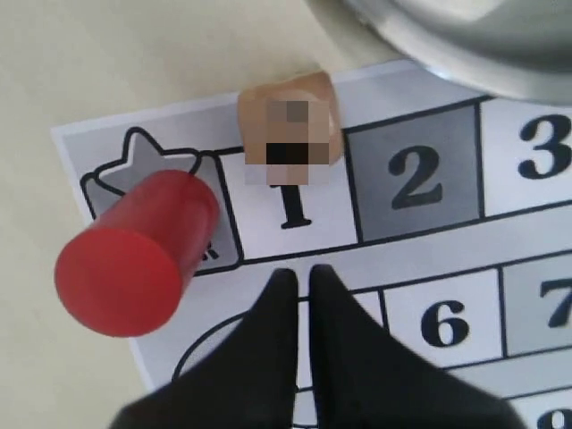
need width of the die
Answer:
approx. 2.9 centimetres
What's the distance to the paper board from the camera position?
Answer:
approx. 17.3 centimetres
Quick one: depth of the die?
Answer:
approx. 12.7 centimetres
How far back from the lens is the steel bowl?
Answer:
approx. 10.7 centimetres
